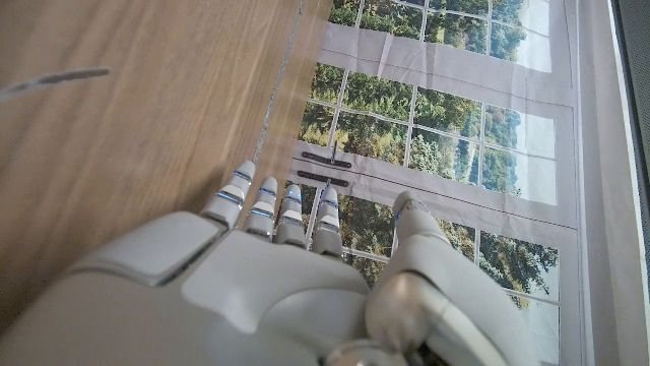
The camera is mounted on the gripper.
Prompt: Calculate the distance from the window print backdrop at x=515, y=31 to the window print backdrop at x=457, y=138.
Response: 0.417 metres

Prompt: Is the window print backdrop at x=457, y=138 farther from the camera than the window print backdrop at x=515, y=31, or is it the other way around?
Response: the window print backdrop at x=515, y=31

